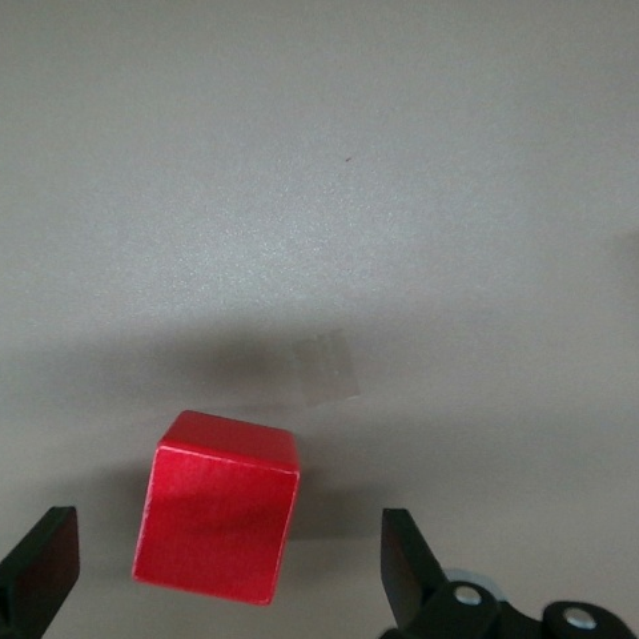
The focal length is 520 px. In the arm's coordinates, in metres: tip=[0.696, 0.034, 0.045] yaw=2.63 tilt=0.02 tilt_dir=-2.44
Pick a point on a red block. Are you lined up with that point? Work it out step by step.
Red block: pixel (222, 489)
Spot straight below the gripper: (232, 511)
Gap right in the image ~ -0.003 m
Gap up in the image ~ 0.007 m
Image right, in the arm's axes = (cos(yaw), sin(yaw)) = (cos(2.63), sin(2.63)) = (-0.872, 0.490)
Image up, in the arm's axes = (-sin(yaw), cos(yaw)) = (-0.490, -0.872)
Move = gap right * image right + gap up * image up = -0.003 * (-0.872, 0.490) + 0.007 * (-0.490, -0.872) = (-0.001, -0.008) m
Goal = tip + move = (0.696, 0.034) + (-0.001, -0.008) = (0.695, 0.026) m
Length of the move = sqrt((-0.001)**2 + (-0.008)**2) = 0.008 m
Lined up (within 0.02 m)? 0.008 < 0.02, so yes
